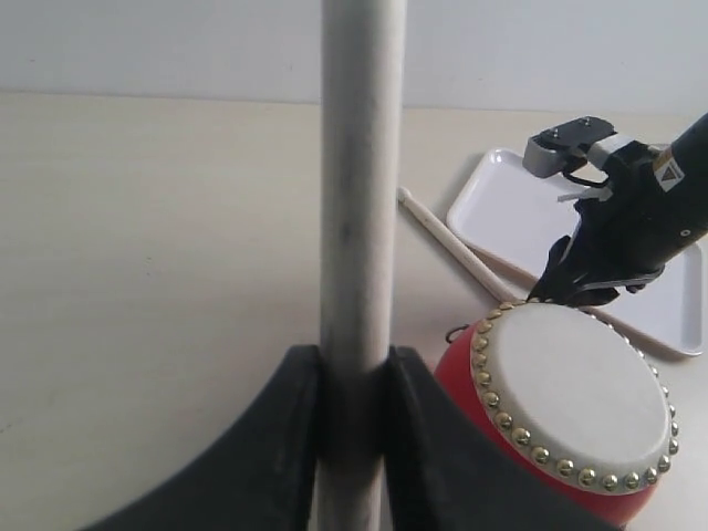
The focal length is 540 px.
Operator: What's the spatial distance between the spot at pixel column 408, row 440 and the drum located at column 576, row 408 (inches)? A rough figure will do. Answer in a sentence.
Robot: From the spot at pixel column 408, row 440 to the drum located at column 576, row 408 it is 10 in.
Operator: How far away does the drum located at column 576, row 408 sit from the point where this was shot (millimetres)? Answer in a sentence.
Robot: The drum located at column 576, row 408 appears at a camera distance of 291 mm.
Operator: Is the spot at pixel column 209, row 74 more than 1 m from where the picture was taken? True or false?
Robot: false
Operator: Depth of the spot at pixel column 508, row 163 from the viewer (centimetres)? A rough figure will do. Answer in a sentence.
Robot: The distance between the lens and the spot at pixel column 508, row 163 is 65 cm.
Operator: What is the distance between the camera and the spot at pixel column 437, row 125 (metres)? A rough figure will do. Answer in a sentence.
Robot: The range from the camera to the spot at pixel column 437, row 125 is 0.68 m.
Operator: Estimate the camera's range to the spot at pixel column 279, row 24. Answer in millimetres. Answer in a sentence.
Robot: From the lens, the spot at pixel column 279, row 24 is about 563 mm away.
